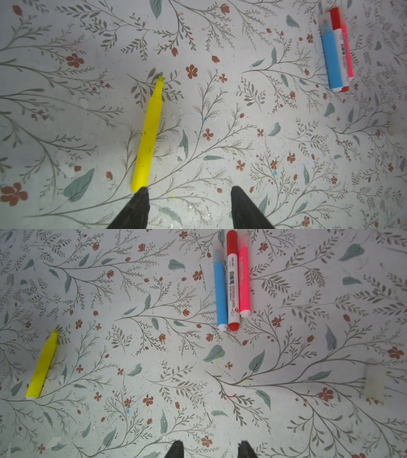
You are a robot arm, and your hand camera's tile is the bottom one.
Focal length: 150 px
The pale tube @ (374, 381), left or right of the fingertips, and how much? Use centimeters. Right 19.6 cm
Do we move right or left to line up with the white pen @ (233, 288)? Right
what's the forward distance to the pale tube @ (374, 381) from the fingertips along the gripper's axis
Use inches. 3.5 in
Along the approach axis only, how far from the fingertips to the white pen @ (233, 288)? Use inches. 6.9 in
